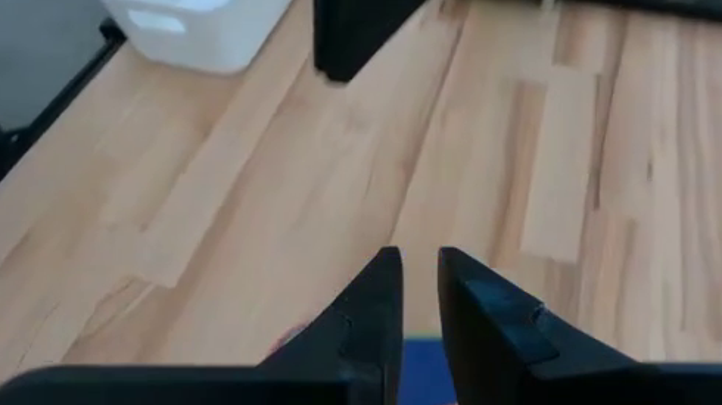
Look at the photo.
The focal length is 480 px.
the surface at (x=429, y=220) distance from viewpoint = 367 millimetres
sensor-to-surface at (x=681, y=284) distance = 327 millimetres
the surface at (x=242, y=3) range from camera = 424 millimetres
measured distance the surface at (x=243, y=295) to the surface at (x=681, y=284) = 308 millimetres
